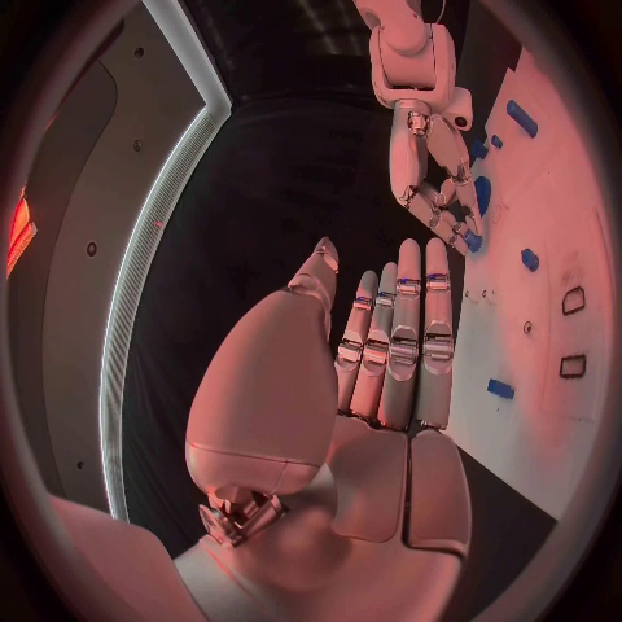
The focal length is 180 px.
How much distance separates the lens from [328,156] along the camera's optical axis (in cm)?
66.6

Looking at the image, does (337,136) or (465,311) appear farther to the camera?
(337,136)

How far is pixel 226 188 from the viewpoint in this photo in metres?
0.786

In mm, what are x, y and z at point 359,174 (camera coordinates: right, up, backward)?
(185, 448, -625)

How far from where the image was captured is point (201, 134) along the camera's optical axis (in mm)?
865

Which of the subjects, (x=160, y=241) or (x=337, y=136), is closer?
(x=337, y=136)

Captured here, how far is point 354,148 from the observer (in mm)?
653

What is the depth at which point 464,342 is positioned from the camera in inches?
7.87

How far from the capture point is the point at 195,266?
770mm

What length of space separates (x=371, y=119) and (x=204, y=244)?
100.5 centimetres

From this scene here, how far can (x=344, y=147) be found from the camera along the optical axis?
0.659m

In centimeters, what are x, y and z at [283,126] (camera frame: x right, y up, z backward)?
(-17.1, 82.2, -76.5)

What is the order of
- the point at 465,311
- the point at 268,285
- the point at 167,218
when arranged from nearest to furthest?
the point at 465,311
the point at 268,285
the point at 167,218

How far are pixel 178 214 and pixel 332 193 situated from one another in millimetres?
991

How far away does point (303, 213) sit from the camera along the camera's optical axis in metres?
0.654

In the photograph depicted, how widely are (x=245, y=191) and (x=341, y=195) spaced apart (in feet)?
1.532

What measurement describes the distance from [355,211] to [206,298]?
70.5cm

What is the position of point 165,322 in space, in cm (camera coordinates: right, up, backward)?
(-84.2, -4.7, -78.9)

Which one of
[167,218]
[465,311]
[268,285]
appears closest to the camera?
[465,311]

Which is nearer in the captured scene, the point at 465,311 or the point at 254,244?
the point at 465,311

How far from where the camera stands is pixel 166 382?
0.717m

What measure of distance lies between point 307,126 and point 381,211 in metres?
0.559

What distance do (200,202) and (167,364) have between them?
0.751 metres
